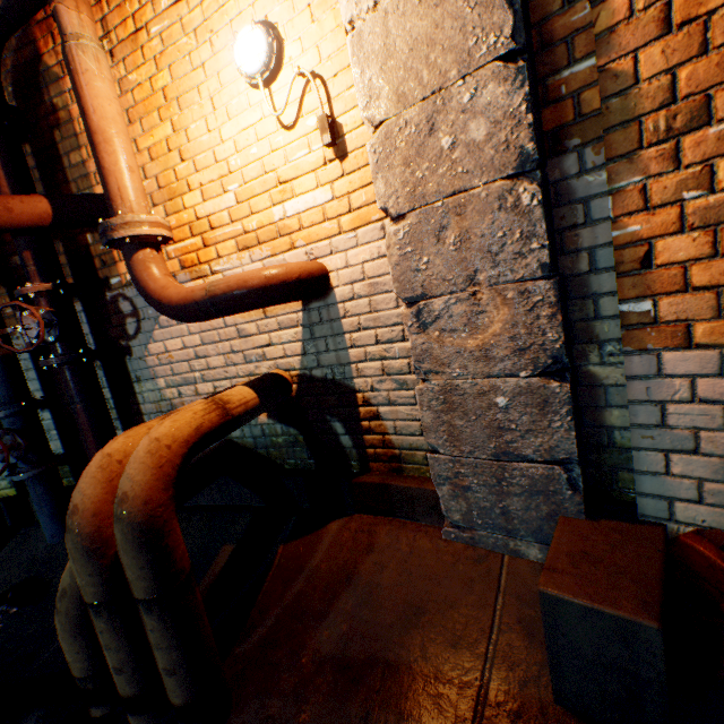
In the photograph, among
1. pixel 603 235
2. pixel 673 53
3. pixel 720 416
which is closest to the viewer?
pixel 673 53

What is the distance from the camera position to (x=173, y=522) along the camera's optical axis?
1461 millimetres

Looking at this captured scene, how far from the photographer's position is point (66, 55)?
78.6 inches

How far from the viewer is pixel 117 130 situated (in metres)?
2.08

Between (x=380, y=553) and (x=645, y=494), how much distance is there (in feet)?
4.22

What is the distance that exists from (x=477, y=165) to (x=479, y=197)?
0.11 meters

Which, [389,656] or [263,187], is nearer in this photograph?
[389,656]

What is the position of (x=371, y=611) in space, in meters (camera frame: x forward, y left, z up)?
(1.80, -0.05, -1.24)

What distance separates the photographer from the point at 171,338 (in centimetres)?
275

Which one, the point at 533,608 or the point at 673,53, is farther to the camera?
the point at 533,608

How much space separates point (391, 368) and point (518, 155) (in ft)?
3.78

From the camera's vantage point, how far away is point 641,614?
1047 mm

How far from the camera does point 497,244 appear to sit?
141 cm

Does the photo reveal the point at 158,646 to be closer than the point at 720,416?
No

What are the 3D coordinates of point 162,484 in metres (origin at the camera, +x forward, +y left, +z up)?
(1.44, 0.79, -0.49)

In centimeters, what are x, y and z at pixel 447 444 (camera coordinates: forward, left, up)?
(176, -41, -40)

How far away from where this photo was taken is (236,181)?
2.26 m

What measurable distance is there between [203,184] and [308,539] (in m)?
2.37

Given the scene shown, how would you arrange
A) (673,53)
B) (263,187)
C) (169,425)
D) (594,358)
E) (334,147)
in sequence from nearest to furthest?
(673,53), (594,358), (169,425), (334,147), (263,187)

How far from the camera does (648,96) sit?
1.11 m

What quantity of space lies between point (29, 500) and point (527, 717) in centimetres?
400

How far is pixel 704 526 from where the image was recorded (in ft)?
4.23

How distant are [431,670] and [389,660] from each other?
0.63 feet
